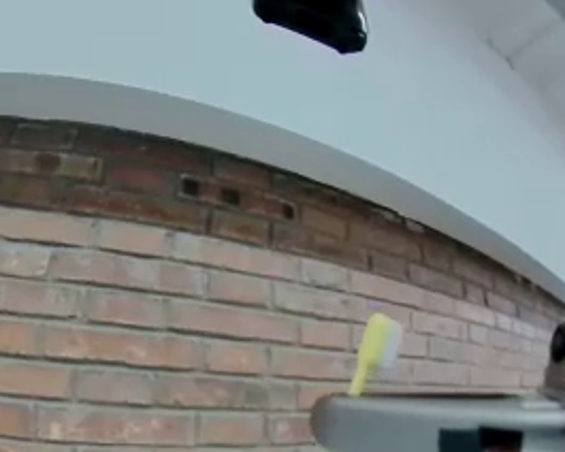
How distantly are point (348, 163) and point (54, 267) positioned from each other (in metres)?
0.51

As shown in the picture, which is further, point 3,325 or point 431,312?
point 431,312

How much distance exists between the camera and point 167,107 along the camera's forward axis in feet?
1.53

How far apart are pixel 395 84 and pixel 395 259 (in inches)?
15.72

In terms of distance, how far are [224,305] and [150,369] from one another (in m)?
0.16

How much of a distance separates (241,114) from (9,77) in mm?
331

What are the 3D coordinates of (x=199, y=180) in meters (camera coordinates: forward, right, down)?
(0.571, -0.141, -0.084)

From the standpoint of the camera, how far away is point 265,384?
472 mm

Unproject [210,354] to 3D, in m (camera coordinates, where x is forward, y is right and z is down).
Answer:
(0.449, -0.106, 0.191)

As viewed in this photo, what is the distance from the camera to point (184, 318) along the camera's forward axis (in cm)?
45.3

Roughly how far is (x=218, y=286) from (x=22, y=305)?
0.990ft

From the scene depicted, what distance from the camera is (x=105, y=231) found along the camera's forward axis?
45.2cm

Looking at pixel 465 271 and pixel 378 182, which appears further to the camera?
pixel 465 271

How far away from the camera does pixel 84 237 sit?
1.417 ft

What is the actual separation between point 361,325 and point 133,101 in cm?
54.9

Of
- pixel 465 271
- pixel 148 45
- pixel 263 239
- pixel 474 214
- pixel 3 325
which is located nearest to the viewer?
pixel 3 325

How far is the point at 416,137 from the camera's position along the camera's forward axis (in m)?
0.72

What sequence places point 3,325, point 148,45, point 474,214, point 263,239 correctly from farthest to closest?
point 474,214
point 263,239
point 148,45
point 3,325

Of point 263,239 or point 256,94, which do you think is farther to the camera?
point 263,239

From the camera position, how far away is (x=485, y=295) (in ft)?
2.99

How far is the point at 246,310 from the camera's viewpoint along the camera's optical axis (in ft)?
1.68

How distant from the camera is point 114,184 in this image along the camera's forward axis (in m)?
0.49

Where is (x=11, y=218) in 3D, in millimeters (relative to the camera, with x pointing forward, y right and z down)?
(390, -395, -40)
